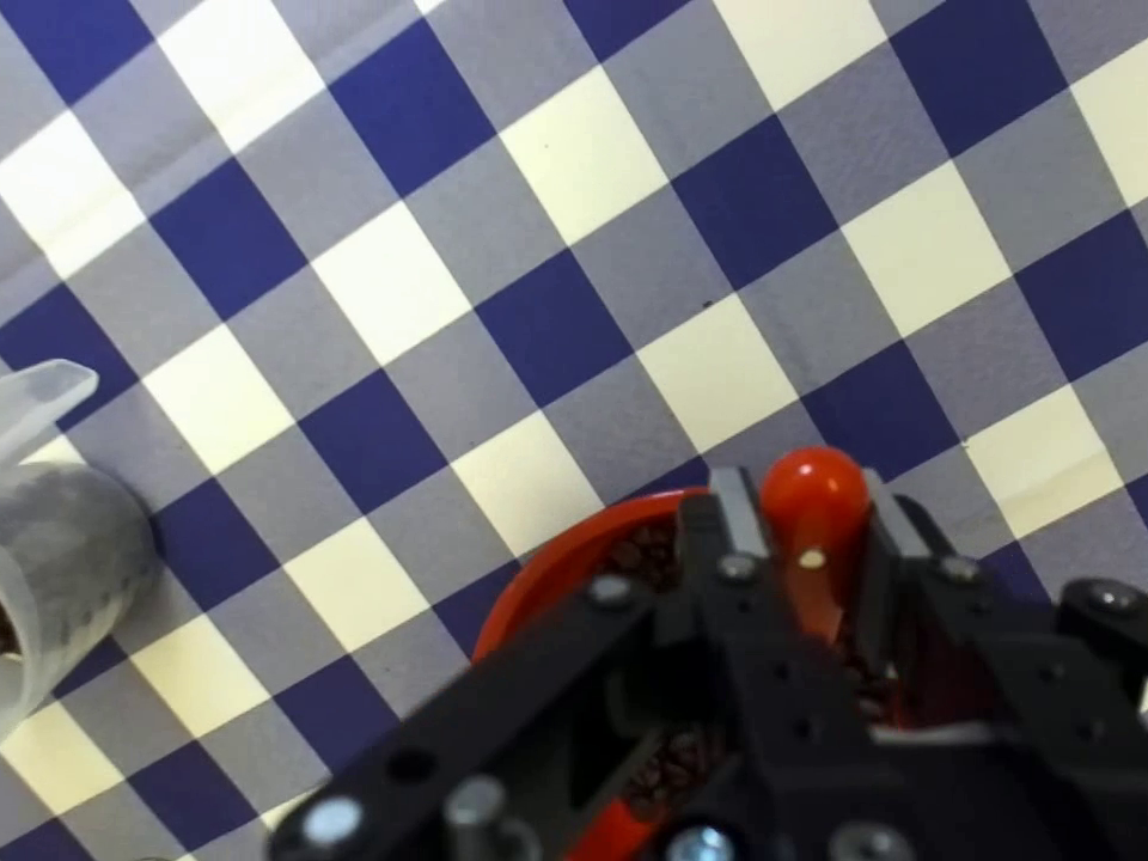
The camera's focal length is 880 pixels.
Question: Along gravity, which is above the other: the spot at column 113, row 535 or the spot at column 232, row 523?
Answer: the spot at column 113, row 535

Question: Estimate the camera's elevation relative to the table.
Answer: 0.304 m

